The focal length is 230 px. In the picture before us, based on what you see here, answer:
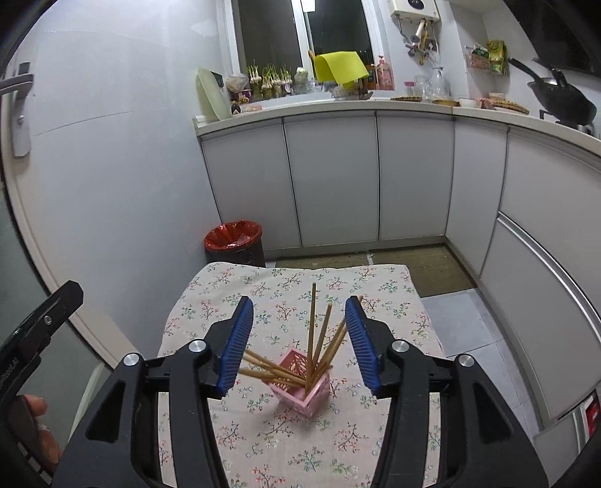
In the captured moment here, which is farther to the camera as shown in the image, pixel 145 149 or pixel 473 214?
pixel 473 214

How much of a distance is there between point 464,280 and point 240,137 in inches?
49.54

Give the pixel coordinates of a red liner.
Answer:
(233, 240)

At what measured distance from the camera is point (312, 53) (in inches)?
47.12

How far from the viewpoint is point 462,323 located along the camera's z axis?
28.98 inches

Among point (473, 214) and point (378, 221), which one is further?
point (378, 221)

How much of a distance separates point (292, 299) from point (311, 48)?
5.439 ft

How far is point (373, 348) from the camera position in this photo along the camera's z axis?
81 millimetres

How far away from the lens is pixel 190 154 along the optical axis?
0.874 meters

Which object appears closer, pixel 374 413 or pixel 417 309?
pixel 374 413

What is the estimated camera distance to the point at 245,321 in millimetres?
105

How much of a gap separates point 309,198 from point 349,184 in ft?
0.650

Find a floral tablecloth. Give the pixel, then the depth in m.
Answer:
[300,442], 0.276 m

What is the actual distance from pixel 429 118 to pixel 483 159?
1.035ft

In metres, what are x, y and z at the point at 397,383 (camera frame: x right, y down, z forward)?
(0.032, 0.047, 0.063)

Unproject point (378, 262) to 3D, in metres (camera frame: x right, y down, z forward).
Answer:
(0.400, 0.087, 1.161)

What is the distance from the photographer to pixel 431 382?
0.064 m

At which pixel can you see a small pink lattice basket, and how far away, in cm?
[303, 386], 32.5 cm

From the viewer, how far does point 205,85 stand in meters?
0.869

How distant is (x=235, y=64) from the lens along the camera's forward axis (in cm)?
125.2
